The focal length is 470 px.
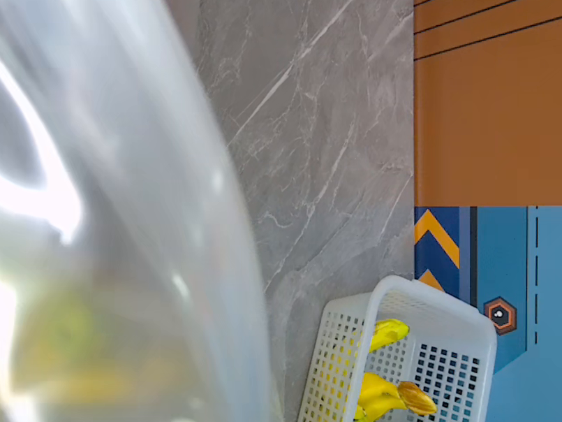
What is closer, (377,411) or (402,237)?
(377,411)

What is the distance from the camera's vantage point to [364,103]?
0.630 metres

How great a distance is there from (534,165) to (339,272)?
270mm

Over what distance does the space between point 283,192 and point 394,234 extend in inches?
8.27

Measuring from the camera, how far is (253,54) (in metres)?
0.516

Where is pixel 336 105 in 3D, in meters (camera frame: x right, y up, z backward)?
(0.067, 0.122, -0.597)

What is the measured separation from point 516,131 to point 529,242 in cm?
13.2

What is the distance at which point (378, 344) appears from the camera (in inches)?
23.37

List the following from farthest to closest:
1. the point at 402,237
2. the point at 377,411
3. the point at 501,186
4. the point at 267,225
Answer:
the point at 402,237
the point at 501,186
the point at 377,411
the point at 267,225

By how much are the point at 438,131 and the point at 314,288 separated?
0.983 ft

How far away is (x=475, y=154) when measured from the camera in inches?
25.94

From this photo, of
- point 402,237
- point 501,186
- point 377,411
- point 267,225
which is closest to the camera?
point 267,225

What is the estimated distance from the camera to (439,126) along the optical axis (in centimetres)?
69.8

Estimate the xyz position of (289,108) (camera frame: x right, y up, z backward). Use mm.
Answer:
(8, 110, -550)

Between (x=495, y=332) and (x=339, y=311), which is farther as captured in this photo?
(x=495, y=332)

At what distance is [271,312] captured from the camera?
0.530 meters

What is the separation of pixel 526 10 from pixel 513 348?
39.9cm

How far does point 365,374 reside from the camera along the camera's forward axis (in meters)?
0.583

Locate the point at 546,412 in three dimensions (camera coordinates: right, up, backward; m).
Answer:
(0.334, -0.238, -0.602)

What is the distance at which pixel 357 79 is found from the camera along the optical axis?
62.0cm

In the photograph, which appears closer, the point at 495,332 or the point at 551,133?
the point at 551,133

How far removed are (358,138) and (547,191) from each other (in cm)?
23.6

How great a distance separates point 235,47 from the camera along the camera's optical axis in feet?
1.651
